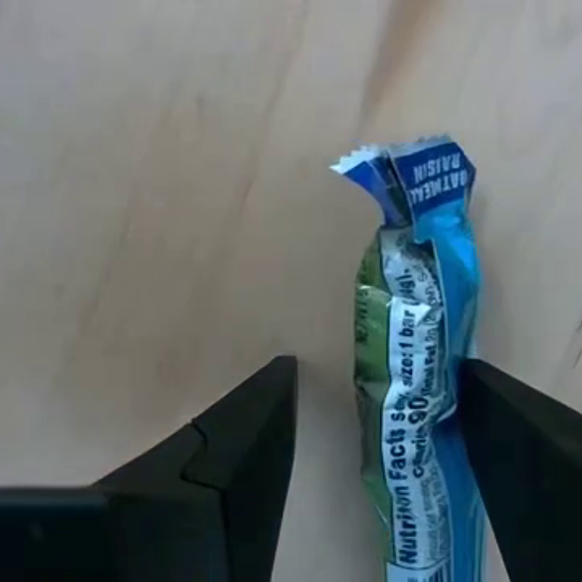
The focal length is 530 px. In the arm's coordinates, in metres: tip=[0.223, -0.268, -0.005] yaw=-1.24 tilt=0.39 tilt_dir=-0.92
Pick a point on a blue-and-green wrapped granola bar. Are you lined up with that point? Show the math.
Blue-and-green wrapped granola bar: pixel (414, 338)
Where the gripper would land: (386, 387)
Gap right in the picture ≈ -0.005 m, ignoring height (the point only appears right of the landing spot because of the viewpoint)
Gap up in the picture ≈ 0.016 m
Picture right, in the arm's axes = (cos(yaw), sin(yaw)) = (cos(-1.24), sin(-1.24)) = (0.325, -0.946)
Picture up, in the arm's axes = (-sin(yaw), cos(yaw)) = (0.946, 0.325)
Move = gap right * picture right + gap up * picture up = -0.005 * (0.325, -0.946) + 0.016 * (0.946, 0.325) = (0.014, 0.010) m
Goal = tip + move = (0.223, -0.268) + (0.014, 0.010) = (0.237, -0.258) m
Length of the move = sqrt(0.014^2 + 0.010^2) = 0.017 m
Lined up (within 0.02 m)? 0.017 < 0.02, so yes
